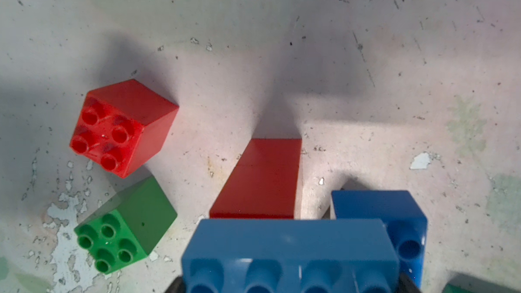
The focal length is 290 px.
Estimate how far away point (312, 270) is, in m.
0.075
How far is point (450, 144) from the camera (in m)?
0.173
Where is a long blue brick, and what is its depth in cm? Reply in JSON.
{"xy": [289, 284], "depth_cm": 7.6}
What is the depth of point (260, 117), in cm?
18.0
